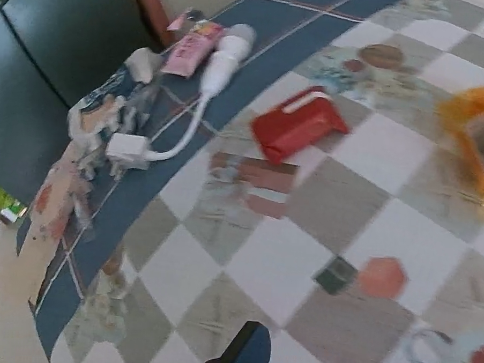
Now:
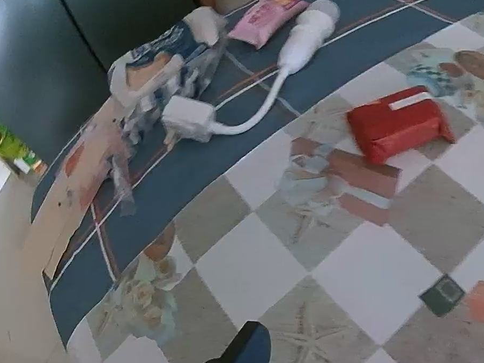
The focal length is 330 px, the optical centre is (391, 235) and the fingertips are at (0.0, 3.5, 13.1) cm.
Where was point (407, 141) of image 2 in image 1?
[300, 139]
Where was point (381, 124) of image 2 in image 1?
[277, 128]
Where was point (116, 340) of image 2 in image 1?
[85, 348]
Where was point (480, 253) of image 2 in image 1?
[372, 231]
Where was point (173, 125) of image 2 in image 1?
[116, 158]
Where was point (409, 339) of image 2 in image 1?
[307, 319]
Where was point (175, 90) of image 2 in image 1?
[115, 128]
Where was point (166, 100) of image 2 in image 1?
[108, 138]
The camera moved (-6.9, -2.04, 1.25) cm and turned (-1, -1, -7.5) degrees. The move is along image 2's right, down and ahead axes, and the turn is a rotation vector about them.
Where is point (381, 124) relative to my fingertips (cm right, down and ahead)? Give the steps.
In image 1: (277, 128)
Lens distortion: too large to triangulate
Estimated depth ≈ 22.8 cm
Right of the camera ≈ -0.7 cm
Down from the camera ≈ -8.0 cm
Offset = (right, down, depth) - fingertips = (-0.7, -8.0, 22.8) - (0.0, 3.5, 13.1) = (-0.7, -11.5, 9.7) cm
Would closing now pinch that exact spot? no
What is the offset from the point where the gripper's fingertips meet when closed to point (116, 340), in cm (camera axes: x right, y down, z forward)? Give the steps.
In image 1: (85, 348)
Lens distortion: significant, but it mostly cancels in the depth
Corrected for the turn = (85, 348) rotated by (1, 1, 7.5) degrees = (86, 300)
Parallax in y = 300 - 340 = -40 px
Pixels from centre = 300 - 235 = 65 px
Depth = (focal length × move down - pixels from centre × move ahead) / parallax = (330 × (-2.04) - 65 × 1.25) / (-40) = (-673.2 - 81.25) / (-40) = -754.45 / (-40) = 18.9 cm
Right of the camera ≈ -22.4 cm
Down from the camera ≈ 8.5 cm
Offset = (right, down, depth) - fingertips = (-22.4, 8.5, 18.9) - (0.0, 3.5, 13.1) = (-22.4, 5.0, 5.8) cm
Would closing now pinch that exact spot? no
